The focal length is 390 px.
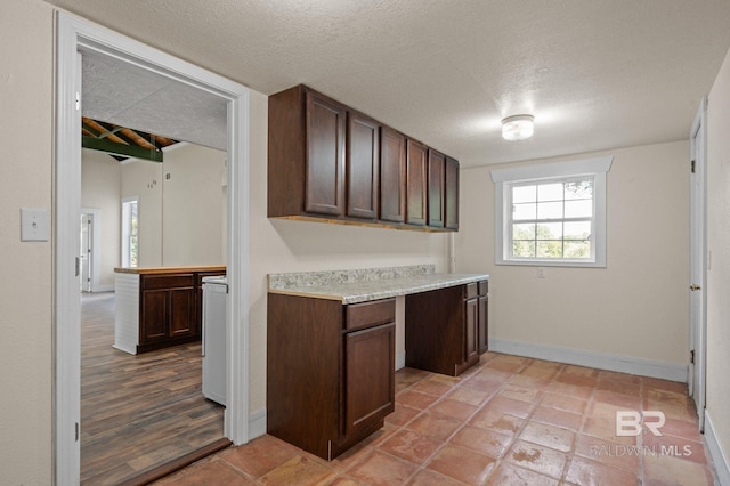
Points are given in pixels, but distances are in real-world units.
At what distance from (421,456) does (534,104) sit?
2.50m

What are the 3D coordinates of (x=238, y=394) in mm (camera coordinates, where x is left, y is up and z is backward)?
(800, -959, -2459)

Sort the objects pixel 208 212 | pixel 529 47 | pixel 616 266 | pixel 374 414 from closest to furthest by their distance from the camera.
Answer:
pixel 529 47 < pixel 374 414 < pixel 616 266 < pixel 208 212

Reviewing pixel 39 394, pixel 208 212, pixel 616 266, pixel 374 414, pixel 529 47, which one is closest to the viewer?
pixel 39 394

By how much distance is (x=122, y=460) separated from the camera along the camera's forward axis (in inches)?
88.0

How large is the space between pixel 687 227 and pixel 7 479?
5036mm

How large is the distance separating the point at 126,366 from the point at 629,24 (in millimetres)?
4812

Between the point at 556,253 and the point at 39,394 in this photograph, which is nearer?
the point at 39,394

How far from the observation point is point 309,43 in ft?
6.57

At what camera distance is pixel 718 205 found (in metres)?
2.27

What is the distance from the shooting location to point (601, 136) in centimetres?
356

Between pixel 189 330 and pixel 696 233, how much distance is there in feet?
17.6

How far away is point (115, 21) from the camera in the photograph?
1799 millimetres

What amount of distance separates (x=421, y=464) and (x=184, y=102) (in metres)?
2.81

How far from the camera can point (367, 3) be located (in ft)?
5.44

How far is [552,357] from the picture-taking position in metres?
4.30

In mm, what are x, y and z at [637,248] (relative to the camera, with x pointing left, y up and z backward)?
(-2713, -51, -3863)

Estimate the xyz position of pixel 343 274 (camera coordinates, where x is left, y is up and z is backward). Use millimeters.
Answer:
(180, -267, -3301)

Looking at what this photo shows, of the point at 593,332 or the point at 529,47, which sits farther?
the point at 593,332

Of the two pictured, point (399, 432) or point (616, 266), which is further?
point (616, 266)

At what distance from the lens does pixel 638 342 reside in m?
3.85

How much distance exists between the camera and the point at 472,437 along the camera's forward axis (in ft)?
8.31

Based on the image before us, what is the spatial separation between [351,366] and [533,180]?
11.1 ft
